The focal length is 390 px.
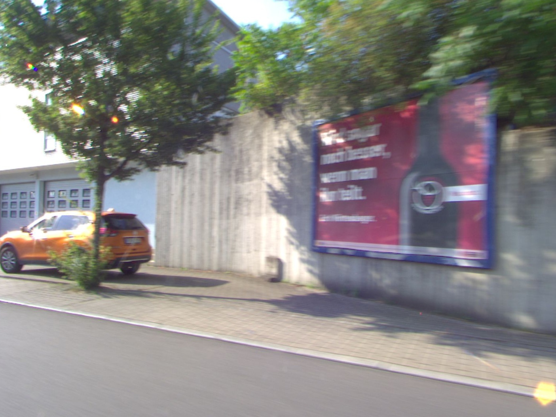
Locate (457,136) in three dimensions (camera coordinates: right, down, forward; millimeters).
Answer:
(2743, -1064, 6054)

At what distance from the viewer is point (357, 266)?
7.57 m

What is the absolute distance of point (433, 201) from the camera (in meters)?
6.31

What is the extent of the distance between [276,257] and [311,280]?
4.46ft

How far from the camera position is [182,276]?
10.4m

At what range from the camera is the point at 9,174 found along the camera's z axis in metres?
21.9

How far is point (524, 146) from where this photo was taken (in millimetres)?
5383

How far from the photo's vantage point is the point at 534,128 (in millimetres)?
5391

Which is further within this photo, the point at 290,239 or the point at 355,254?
the point at 290,239

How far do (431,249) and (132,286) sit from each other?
6039 millimetres

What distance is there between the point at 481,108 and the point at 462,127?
1.10 feet

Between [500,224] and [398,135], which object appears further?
[398,135]

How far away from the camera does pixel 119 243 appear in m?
9.27

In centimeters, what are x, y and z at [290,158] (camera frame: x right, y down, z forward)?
(30, -115, 942)

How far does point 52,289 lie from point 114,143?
3.27 m

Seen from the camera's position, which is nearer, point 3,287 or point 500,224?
point 500,224

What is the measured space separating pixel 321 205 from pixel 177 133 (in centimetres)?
329

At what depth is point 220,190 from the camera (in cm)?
1149

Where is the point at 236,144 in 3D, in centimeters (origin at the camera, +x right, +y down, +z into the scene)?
(-120, -178, 1127)

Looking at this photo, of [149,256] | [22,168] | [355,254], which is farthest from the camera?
[22,168]

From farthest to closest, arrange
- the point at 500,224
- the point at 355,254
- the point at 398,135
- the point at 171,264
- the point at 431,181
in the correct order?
the point at 171,264, the point at 355,254, the point at 398,135, the point at 431,181, the point at 500,224

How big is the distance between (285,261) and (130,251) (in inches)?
151

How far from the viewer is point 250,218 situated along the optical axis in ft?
35.0
